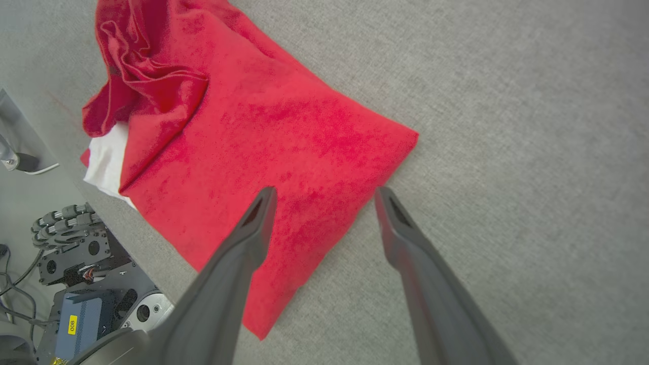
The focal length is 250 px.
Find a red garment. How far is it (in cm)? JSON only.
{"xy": [263, 137], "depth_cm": 16.0}
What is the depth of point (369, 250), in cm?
15.7
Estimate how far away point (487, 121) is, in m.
0.154
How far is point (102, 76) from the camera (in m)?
0.215
